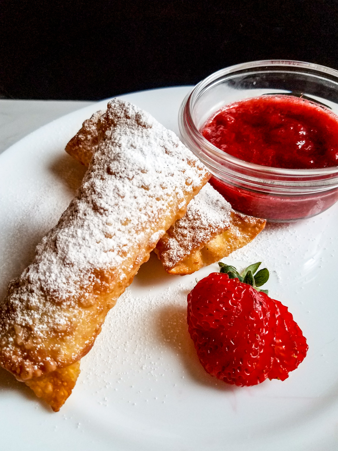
check: width of the halved strawberry < 2 centimetres? Answer yes or no. -> no
I'm about to grab the golden fried pastry at (195, 226). How wide is it? [cm] -> 4
I'm wondering how far the golden fried pastry at (195, 226) is from the strawberry stem at (248, 275). [cm] -> 3
